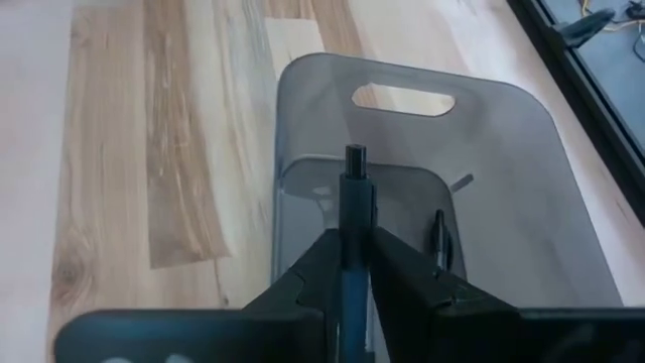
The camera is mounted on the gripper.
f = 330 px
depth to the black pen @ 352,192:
9.8 cm
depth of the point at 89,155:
18.7 cm
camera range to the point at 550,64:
31.6 cm
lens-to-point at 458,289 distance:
6.4 cm
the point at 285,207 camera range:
20.1 cm
